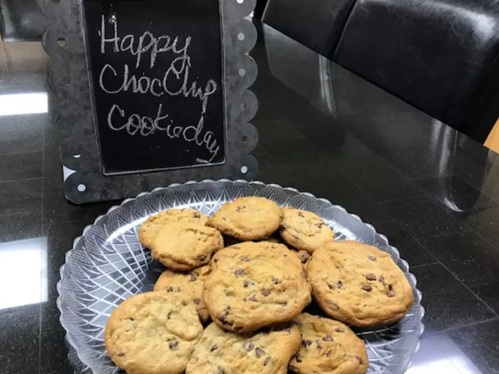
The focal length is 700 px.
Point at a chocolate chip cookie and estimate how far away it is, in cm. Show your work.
Position in the image: (255, 285)
Endpoints: (203, 295), (304, 274)
Span in the image = sqrt((304 - 203)^2 + (295 - 274)^2) = 103 px
True span: about 8.3 cm
Distance from the camera = focal length * true span / span in the image = 700 * 8.3 / 103 = 56.4 cm
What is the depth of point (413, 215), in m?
0.751
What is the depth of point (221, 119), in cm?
75.5
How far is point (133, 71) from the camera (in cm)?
71.0
